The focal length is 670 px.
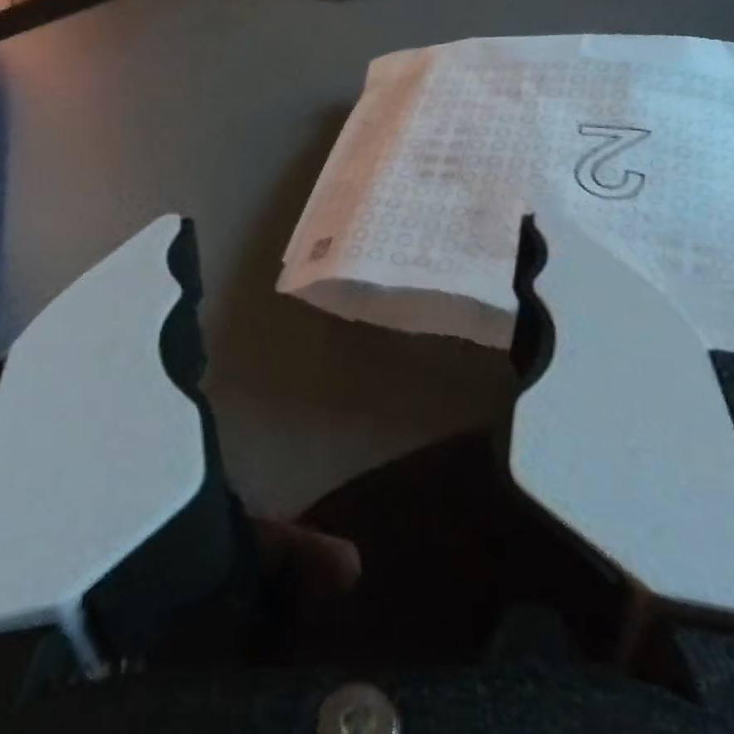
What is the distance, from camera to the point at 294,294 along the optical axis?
26.8 centimetres

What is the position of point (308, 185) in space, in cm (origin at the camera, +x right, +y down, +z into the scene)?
(-2.9, -9.3, 32.3)

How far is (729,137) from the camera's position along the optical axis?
0.259m

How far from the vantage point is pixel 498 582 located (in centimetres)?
20.7

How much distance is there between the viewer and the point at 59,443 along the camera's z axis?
0.080 m

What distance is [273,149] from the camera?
0.342 m

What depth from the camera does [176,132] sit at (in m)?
0.365

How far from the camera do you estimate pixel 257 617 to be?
228 millimetres

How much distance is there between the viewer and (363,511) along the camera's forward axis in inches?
8.88

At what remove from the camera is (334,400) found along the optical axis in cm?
26.4

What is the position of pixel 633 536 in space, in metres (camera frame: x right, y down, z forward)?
(0.027, 0.016, 0.071)
